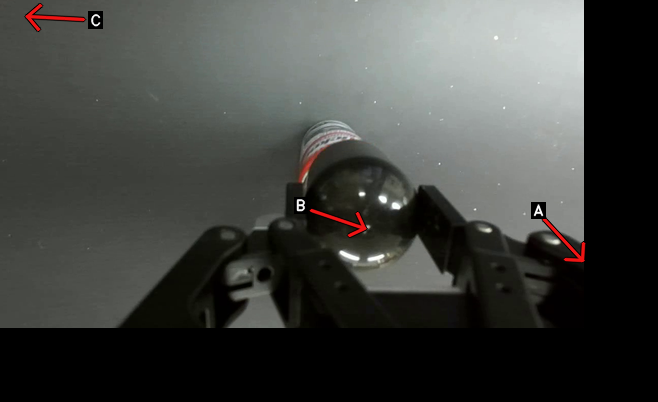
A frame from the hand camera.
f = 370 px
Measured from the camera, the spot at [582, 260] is 0.105 m away.
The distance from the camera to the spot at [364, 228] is 0.152 m.
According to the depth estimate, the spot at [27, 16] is 0.322 m from the camera.
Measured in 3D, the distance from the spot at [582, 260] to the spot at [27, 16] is 0.407 m.
